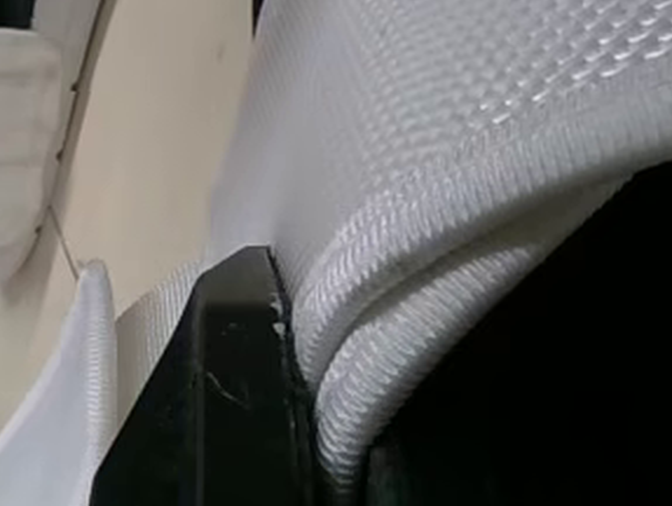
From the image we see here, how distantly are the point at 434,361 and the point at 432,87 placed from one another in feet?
0.073

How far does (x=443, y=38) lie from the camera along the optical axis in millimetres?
75

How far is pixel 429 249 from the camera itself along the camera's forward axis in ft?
0.204

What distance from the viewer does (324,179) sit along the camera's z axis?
0.084 m

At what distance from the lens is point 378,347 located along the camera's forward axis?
0.207 feet

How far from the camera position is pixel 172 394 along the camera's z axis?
0.064 meters

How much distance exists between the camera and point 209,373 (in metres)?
0.063

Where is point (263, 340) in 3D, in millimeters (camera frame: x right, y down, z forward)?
(-5, 6, 66)

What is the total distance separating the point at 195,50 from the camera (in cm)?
25.2

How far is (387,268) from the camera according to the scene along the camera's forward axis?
0.063 meters

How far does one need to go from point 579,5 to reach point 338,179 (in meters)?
0.024

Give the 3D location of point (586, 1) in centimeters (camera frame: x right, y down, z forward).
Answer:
(1.7, -1.8, 6.6)

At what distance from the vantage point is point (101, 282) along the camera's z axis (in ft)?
0.367

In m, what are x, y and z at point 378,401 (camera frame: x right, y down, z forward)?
(0.003, 0.010, 0.063)

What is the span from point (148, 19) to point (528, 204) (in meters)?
0.243
